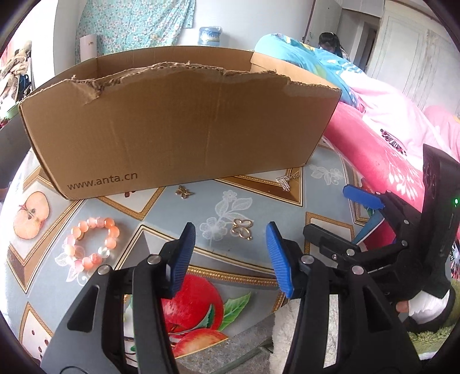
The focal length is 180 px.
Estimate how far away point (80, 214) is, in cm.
12.0
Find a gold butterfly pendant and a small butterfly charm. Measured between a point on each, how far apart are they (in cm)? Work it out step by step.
Gold butterfly pendant: pixel (242, 229), depth ≈ 14.6 cm
Small butterfly charm: pixel (181, 192), depth ≈ 16.2 cm
Difference across the image ≈ 6.4 cm
Depth difference = 16.2 − 14.6 = 1.6 cm
Straight-line distance = √(difference across the image² + depth difference²) = √(6.4² + 1.6²) = 6.6 cm
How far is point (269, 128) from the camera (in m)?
0.15
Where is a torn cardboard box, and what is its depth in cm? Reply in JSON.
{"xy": [172, 129], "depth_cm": 12.0}
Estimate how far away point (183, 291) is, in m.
0.10
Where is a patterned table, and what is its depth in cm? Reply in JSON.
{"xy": [258, 201], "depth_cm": 17.0}
